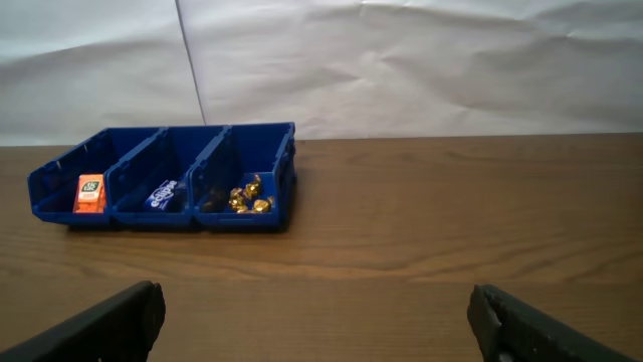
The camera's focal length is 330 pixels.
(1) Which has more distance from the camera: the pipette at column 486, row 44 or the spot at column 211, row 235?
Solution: This photo doesn't show any pipette.
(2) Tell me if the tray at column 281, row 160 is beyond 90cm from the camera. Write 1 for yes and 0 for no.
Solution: 0
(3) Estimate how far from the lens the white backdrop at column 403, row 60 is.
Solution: Close to 53.4cm.
